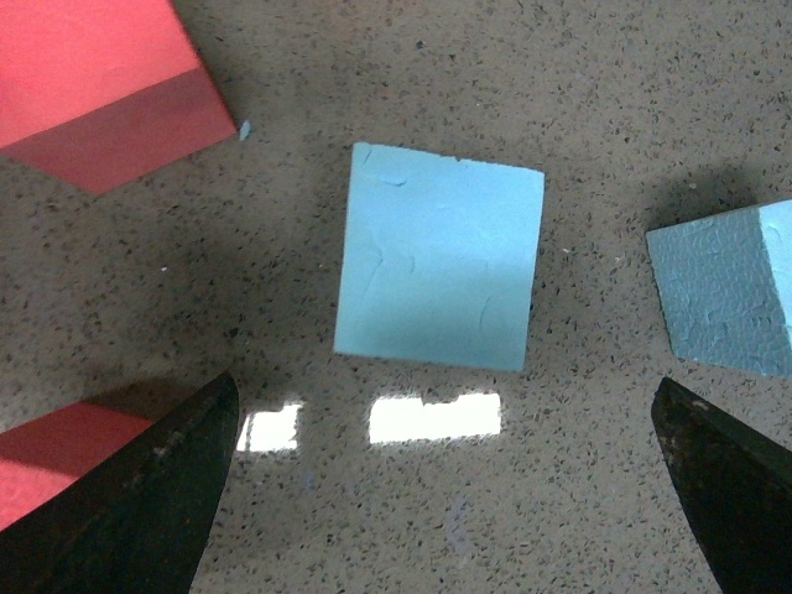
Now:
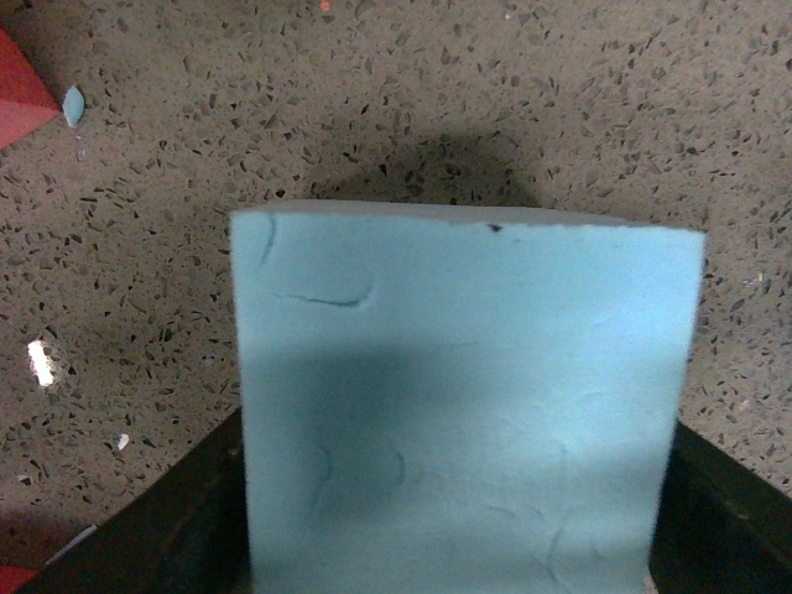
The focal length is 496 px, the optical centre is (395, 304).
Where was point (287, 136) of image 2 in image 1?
hidden
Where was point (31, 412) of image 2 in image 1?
[183, 304]
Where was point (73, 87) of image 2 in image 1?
[246, 121]
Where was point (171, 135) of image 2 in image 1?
[294, 149]
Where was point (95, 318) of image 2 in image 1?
[233, 249]
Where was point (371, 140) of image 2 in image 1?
hidden
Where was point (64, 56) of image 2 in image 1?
[244, 105]
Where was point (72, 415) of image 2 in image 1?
[208, 308]
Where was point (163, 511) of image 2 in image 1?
on the gripper
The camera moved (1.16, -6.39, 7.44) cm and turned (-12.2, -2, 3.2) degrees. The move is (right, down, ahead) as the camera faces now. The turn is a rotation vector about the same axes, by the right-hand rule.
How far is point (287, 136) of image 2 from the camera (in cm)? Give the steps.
Match in image 1: hidden, so can't triangulate
Depth by eye: about 11.2 cm
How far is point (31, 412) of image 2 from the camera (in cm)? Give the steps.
Match in image 1: (183, 304)
Lens distortion: small
With the camera's turn undone = (183, 304) rotated by (12.2, 2, -3.2) degrees = (197, 209)
Parallax in y = 209 - 412 = -203 px
Pixels from centre = 209 - 304 = -95 px
Depth = (focal length * move down - pixels from centre * move ahead) / parallax = (496 * (-6.39) - (-95) * 7.44) / (-203) = (-3169.44 - (-706.8)) / (-203) = -2462.64 / (-203) = 12.1 cm
